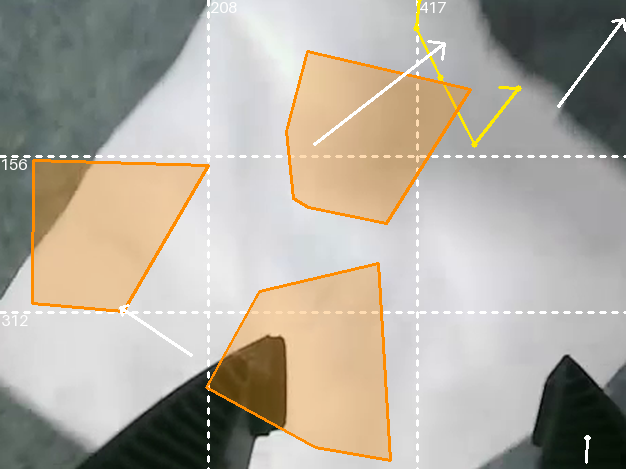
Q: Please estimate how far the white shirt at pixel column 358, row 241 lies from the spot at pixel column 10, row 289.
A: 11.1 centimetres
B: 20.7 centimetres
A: A
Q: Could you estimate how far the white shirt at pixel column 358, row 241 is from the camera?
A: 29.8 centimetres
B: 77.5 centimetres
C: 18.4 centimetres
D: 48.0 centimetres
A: C
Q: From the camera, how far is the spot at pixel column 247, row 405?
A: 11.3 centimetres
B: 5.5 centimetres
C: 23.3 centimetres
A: A
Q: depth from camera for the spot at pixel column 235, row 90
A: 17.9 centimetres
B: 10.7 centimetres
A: A
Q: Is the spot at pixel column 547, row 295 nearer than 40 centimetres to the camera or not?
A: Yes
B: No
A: A
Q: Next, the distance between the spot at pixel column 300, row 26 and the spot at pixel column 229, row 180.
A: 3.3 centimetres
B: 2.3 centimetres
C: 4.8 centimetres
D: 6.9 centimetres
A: C
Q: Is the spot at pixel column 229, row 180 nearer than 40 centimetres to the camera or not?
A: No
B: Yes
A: B
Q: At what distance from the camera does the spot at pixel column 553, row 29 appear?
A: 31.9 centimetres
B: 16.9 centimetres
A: B
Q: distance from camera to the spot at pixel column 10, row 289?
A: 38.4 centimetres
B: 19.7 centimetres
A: B
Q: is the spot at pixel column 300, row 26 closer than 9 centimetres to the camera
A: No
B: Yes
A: A
